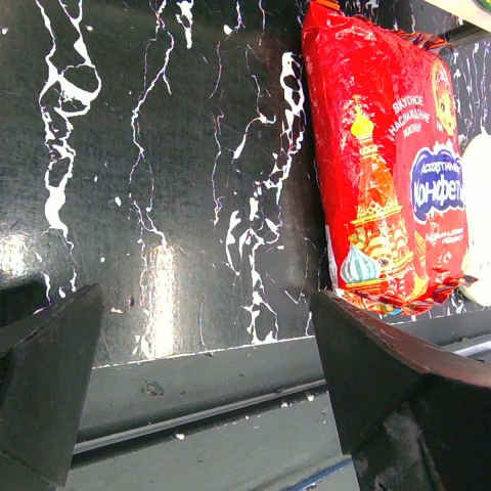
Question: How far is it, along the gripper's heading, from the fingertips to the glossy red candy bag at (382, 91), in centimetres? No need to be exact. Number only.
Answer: 17

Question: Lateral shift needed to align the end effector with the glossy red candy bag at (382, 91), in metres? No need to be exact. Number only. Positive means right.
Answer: +0.11

